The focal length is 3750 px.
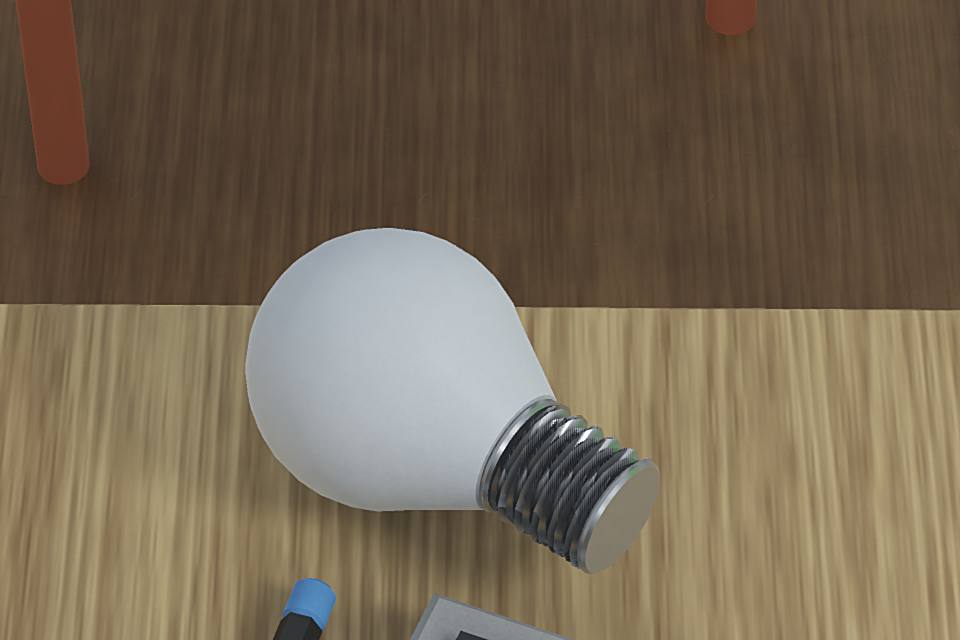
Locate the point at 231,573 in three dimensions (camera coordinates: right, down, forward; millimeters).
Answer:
(-49, 50, 748)

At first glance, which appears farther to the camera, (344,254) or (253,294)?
(253,294)

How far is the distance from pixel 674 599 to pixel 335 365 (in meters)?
0.085

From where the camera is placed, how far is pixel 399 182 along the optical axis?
2.009m

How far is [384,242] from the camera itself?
0.732 meters

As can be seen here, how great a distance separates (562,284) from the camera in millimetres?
1964

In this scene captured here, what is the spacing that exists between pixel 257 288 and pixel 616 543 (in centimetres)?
124.6

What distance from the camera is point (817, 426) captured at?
30.40 inches

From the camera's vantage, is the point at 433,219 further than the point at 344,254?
Yes

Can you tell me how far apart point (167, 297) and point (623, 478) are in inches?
49.61

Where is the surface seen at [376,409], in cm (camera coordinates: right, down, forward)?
(-2.0, 1.7, 71.8)

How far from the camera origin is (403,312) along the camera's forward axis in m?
0.720

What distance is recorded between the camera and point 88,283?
196.3cm

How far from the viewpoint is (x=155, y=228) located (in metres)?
1.988

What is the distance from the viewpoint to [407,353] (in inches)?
28.25

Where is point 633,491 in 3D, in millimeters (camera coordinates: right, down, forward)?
(29, 33, 718)

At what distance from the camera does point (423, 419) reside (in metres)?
0.719

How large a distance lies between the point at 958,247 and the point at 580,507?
129.2 centimetres

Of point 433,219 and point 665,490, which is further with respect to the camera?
point 433,219

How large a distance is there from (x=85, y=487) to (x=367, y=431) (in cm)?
7.3
